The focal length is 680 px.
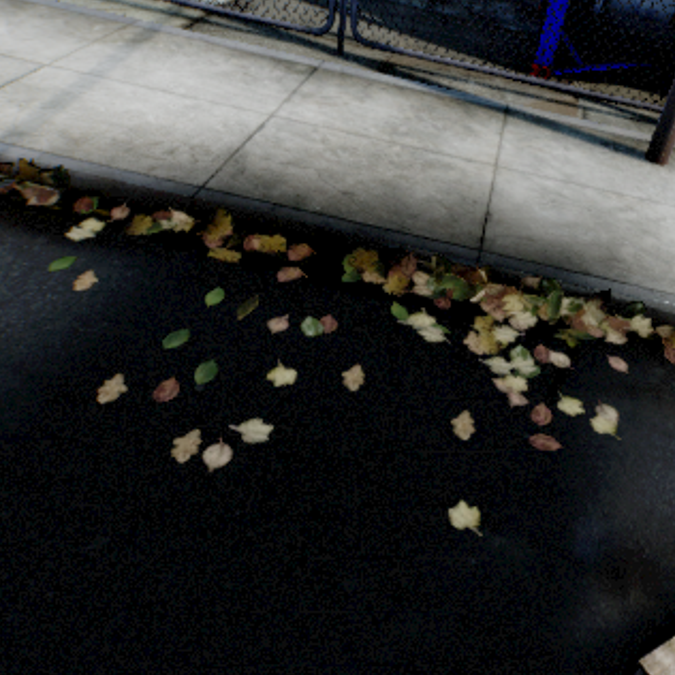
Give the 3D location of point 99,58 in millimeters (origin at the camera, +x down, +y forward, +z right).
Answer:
(-2345, 6148, -1938)

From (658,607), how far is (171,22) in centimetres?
681

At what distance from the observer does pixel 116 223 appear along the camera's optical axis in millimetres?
4567

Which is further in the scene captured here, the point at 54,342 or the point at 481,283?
the point at 481,283

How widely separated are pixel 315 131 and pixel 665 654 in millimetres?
4408

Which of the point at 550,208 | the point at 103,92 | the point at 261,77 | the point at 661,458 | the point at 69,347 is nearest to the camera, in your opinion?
the point at 661,458

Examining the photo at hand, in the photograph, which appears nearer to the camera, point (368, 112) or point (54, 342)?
point (54, 342)

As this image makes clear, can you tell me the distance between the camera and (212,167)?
4840 mm

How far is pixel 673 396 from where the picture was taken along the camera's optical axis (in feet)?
12.0

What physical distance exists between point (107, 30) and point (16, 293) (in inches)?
149

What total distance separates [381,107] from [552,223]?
2.11 meters

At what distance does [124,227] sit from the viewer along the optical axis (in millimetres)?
4504

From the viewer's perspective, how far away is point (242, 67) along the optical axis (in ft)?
21.0

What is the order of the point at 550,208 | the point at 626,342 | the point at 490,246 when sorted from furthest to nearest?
the point at 550,208 → the point at 490,246 → the point at 626,342

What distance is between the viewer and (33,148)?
480cm

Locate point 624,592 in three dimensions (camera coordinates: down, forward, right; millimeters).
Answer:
(1069, 2702, 1208)

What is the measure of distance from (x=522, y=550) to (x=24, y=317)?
275cm

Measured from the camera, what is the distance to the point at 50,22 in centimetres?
670

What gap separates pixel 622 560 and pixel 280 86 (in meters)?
4.88

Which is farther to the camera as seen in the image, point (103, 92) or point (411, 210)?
point (103, 92)

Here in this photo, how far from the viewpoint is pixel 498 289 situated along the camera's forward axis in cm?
425

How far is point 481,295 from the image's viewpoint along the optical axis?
4.22m

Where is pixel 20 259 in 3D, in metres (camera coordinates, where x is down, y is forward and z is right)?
(-0.44, 4.19, -1.74)
